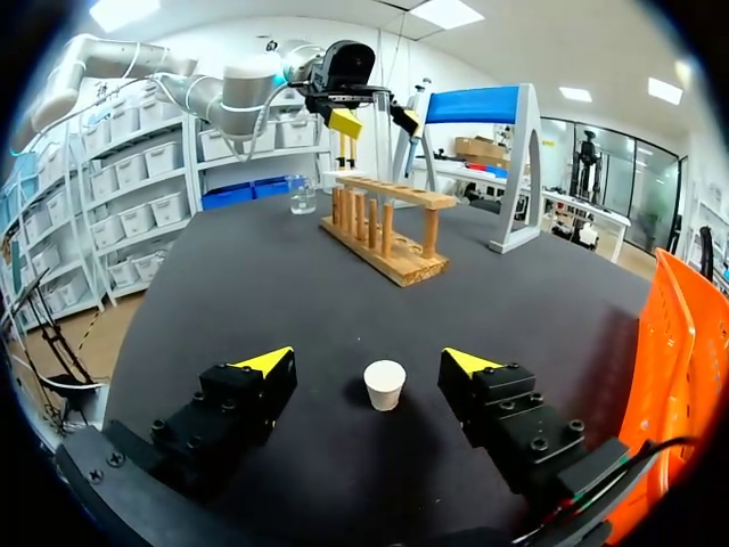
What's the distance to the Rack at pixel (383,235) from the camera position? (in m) 0.259 metres
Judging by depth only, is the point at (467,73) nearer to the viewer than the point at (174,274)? no
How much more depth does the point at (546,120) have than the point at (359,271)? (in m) 3.472 metres
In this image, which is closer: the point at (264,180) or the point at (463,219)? the point at (463,219)
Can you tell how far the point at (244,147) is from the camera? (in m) 1.454 metres
